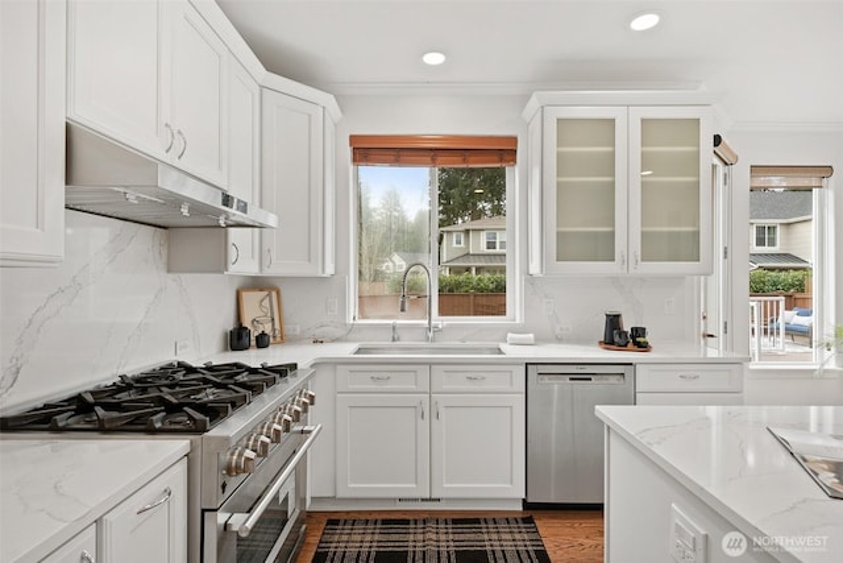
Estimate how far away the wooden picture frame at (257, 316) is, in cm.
302.0
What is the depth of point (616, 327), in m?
2.91
